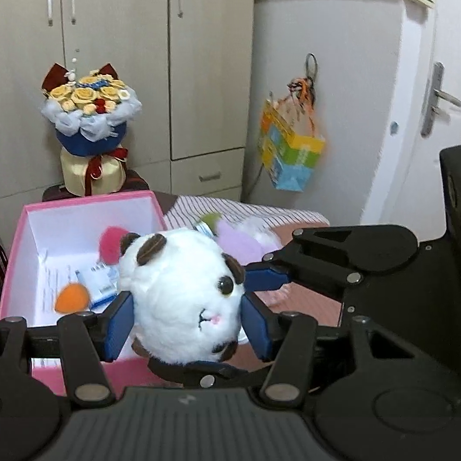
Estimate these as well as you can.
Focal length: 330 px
What's the grasp width for the round white plush toy seen at <187, 289> in millimetres?
I'd say 51 mm.
the round white plush toy seen at <187, 289> or the pink box nearer to camera
the round white plush toy
Measure the round white plush toy seen at <187, 289> to the pink box seen at <57, 236>, straight line. (Unit: millimetres)
About 408 mm, straight-line.
